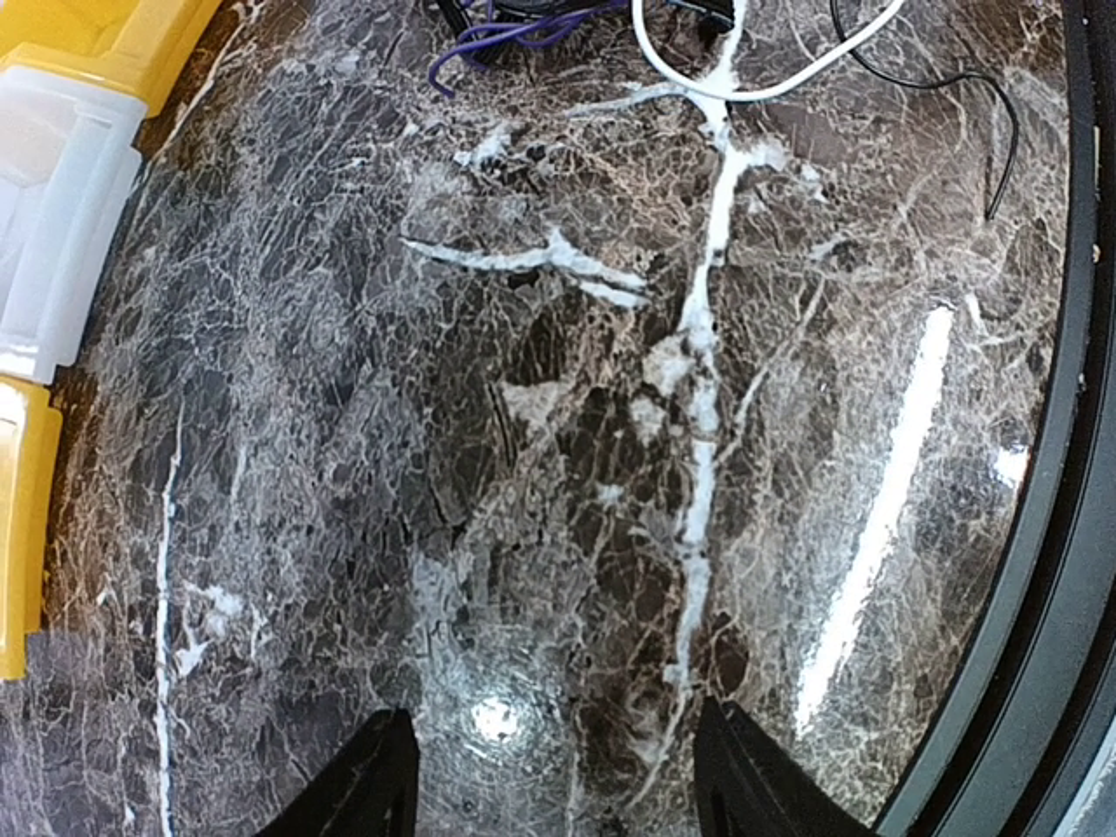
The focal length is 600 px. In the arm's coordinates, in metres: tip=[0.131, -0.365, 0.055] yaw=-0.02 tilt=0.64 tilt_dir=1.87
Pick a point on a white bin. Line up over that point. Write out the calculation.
White bin: pixel (67, 156)
Where the gripper would land: (597, 679)
Offset right in the image ≈ -0.193 m
Offset up in the image ≈ 0.172 m
Image right, in the arm's axes = (cos(yaw), sin(yaw)) = (cos(-0.02), sin(-0.02)) = (1.000, -0.020)
Image up, in the arm's axes = (-sin(yaw), cos(yaw)) = (0.020, 1.000)
Move = offset right * image right + offset up * image up = -0.193 * (1.000, -0.020) + 0.172 * (0.020, 1.000) = (-0.190, 0.176) m
Goal = tip + move = (0.131, -0.365) + (-0.190, 0.176) = (-0.059, -0.189) m
Length of the move = sqrt((-0.190)^2 + 0.176^2) = 0.259 m
Lined up before the move (within 0.02 m)? 0.259 >= 0.02, so no
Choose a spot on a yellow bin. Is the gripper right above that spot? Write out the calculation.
Yellow bin: pixel (129, 47)
Where the gripper would land: (597, 679)
Offset right in the image ≈ -0.175 m
Offset up in the image ≈ 0.223 m
Image right, in the arm's axes = (cos(yaw), sin(yaw)) = (cos(-0.02), sin(-0.02)) = (1.000, -0.020)
Image up, in the arm's axes = (-sin(yaw), cos(yaw)) = (0.020, 1.000)
Move = offset right * image right + offset up * image up = -0.175 * (1.000, -0.020) + 0.223 * (0.020, 1.000) = (-0.171, 0.227) m
Goal = tip + move = (0.131, -0.365) + (-0.171, 0.227) = (-0.040, -0.138) m
Length of the move = sqrt((-0.171)^2 + 0.227^2) = 0.284 m
Lined up (within 0.02 m)? 0.284 >= 0.02, so no
